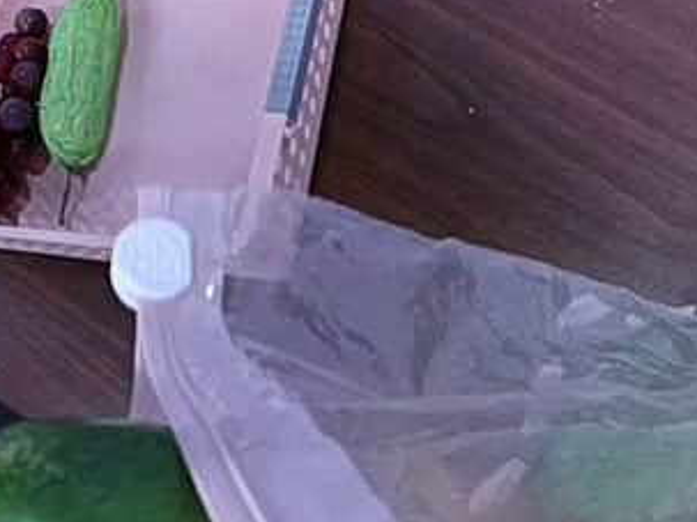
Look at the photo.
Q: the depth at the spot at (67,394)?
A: Roughly 41.6 centimetres.
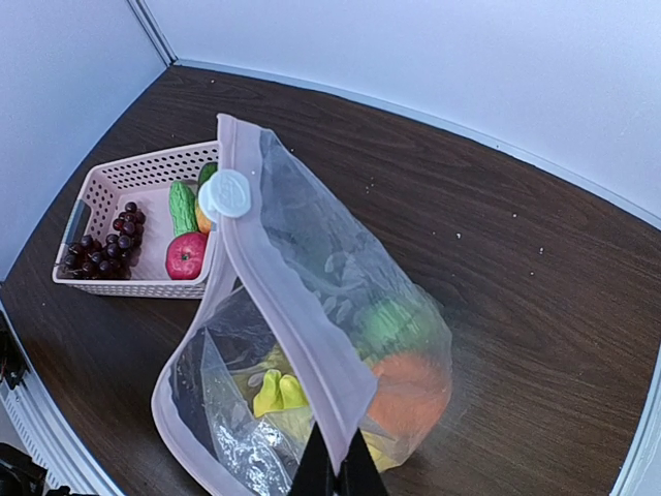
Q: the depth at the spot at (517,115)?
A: Roughly 42.6 centimetres.
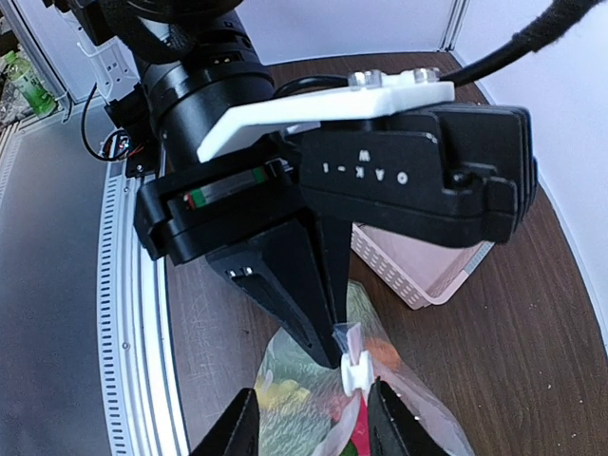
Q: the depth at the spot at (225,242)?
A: Roughly 10.0 centimetres.
